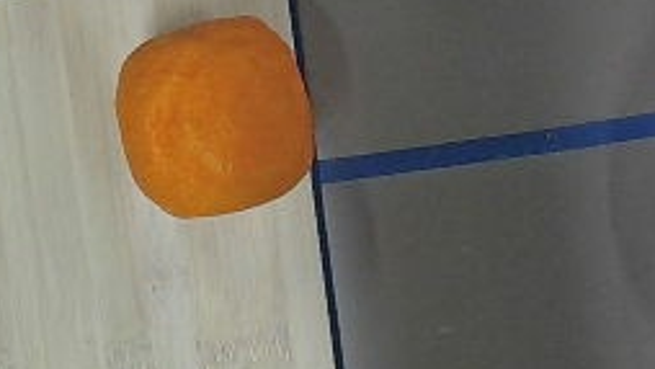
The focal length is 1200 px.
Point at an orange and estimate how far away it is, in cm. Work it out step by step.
Pixel: (212, 99)
Edges: (186, 29), (242, 207)
Size in pixels = sqrt((242 - 186)**2 + (207 - 29)**2) = 187 px
Real size ~ 6.6 cm
Distance = focal length * real size / size in pixels = 1200 * 6.6 / 187 = 42.4 cm
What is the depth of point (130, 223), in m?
0.487
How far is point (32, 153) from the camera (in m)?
0.483
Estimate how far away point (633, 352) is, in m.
0.502
